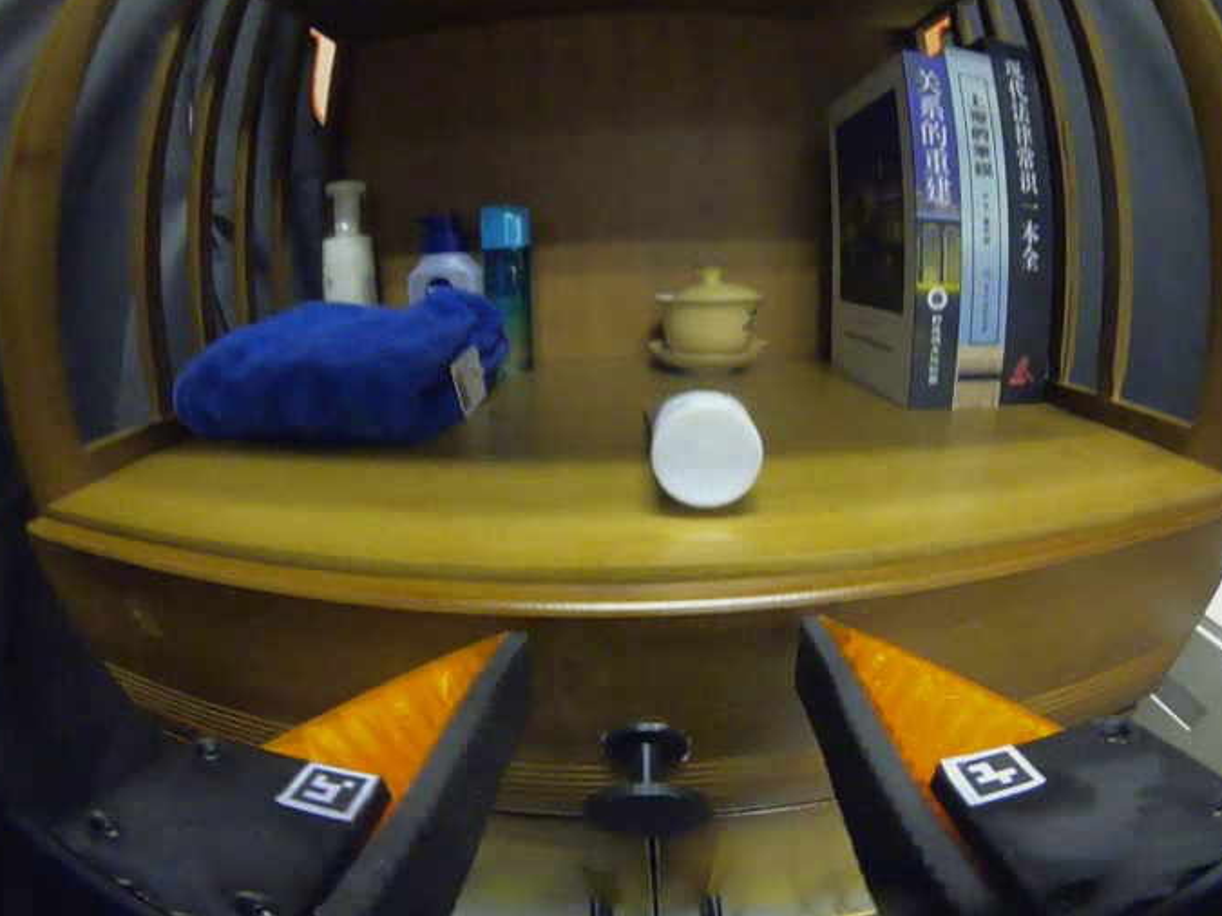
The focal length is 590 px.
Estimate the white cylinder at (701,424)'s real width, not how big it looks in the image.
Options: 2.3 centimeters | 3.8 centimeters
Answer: 3.8 centimeters
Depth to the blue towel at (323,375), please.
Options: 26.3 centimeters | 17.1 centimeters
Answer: 26.3 centimeters
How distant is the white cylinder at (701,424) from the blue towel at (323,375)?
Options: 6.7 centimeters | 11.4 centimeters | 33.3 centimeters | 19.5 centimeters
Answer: 19.5 centimeters
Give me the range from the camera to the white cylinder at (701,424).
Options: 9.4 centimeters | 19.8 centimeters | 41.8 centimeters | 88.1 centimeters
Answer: 19.8 centimeters
